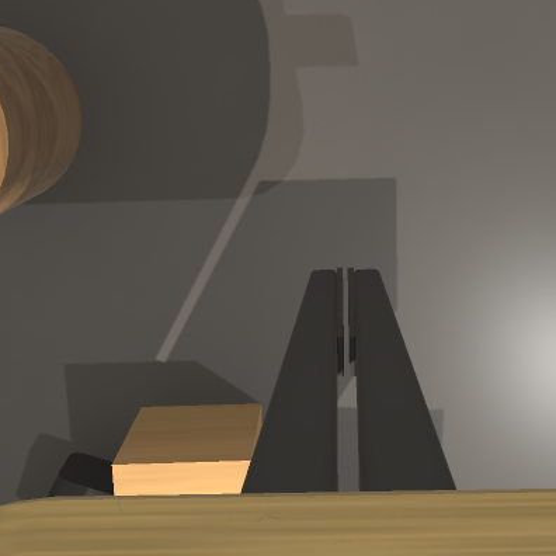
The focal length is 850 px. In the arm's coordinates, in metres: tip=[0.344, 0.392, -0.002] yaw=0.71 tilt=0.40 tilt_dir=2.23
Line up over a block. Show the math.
Block: at (187, 449)
Where the gripper would land: (340, 220)
Error right in the image ≈ -0.042 m
Error up in the image ≈ -0.057 m
Image right, in the arm's axes = (cos(yaw), sin(yaw)) = (cos(0.71), sin(0.71)) = (0.758, 0.652)
Image up, in the arm's axes = (-sin(yaw), cos(yaw)) = (-0.652, 0.758)
Move = error right · image right + error up · image up = -0.042 · (0.758, 0.652) + (-0.057) · (-0.652, 0.758) = (0.005, -0.071) m
Goal = tip + move = (0.344, 0.392) + (0.005, -0.071) = (0.349, 0.321) m
Length of the move = √(0.005² + (-0.071)²) = 0.071 m
Lined up before moving (within 0.02 m)? 0.071 ≥ 0.02, so no
